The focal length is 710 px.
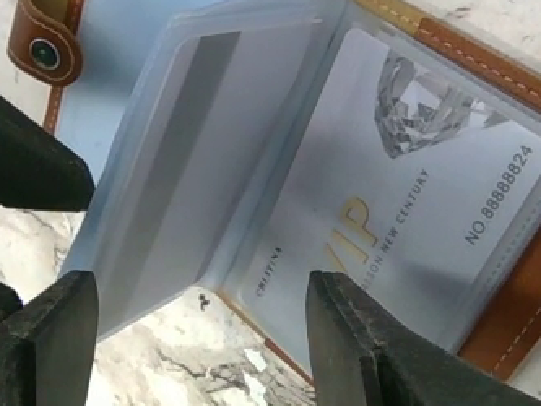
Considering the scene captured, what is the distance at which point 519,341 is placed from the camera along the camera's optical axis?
0.16 m

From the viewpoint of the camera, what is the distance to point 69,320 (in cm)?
12.1

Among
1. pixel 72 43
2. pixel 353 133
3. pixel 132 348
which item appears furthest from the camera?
pixel 132 348

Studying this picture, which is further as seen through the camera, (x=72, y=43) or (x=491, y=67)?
(x=72, y=43)

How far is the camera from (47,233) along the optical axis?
27.4cm

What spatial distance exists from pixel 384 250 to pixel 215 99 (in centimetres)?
5.6

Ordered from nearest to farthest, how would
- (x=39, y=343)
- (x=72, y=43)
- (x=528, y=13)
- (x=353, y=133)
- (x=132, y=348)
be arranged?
(x=39, y=343) → (x=528, y=13) → (x=353, y=133) → (x=72, y=43) → (x=132, y=348)

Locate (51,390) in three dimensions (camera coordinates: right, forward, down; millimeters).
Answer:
(-34, 107, 29)

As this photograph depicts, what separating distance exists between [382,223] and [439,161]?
0.02 m

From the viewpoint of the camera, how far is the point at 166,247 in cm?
16.9

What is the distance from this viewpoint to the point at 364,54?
16.2cm

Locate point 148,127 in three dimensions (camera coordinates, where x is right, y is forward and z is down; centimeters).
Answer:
(-2.3, 13.1, -1.4)

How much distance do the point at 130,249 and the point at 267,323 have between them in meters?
0.06

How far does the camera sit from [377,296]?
17.2cm

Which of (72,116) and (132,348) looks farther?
(132,348)

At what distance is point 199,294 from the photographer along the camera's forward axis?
22.8 centimetres

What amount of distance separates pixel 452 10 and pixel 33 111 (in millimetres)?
167

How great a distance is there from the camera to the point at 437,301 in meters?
0.16

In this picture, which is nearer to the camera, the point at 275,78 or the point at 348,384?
the point at 348,384

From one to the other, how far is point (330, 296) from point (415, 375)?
0.04 m

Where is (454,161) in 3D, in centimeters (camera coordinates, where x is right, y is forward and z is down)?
(3.9, 15.2, -0.9)

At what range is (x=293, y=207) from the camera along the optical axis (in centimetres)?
18.3

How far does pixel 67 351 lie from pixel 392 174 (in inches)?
3.26
